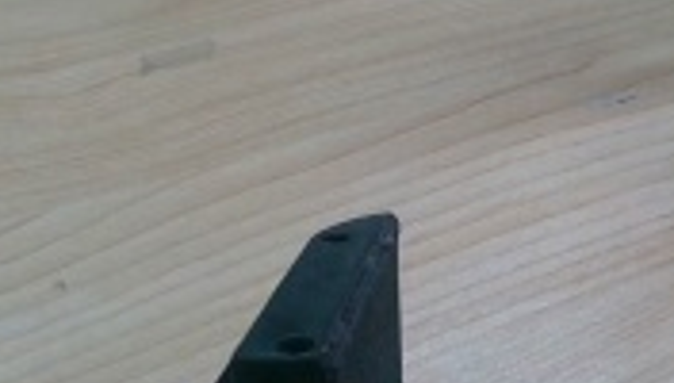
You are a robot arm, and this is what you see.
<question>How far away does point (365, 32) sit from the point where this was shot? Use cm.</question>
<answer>Around 26.6 cm.</answer>
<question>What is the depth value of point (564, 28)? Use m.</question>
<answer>Around 0.266 m.</answer>
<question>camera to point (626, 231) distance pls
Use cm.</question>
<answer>Around 19.0 cm.</answer>
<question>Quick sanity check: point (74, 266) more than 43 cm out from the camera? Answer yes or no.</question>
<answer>No.</answer>
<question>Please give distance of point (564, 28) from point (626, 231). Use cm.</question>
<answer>Around 9.9 cm.</answer>
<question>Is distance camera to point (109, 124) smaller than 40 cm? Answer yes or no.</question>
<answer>Yes.</answer>
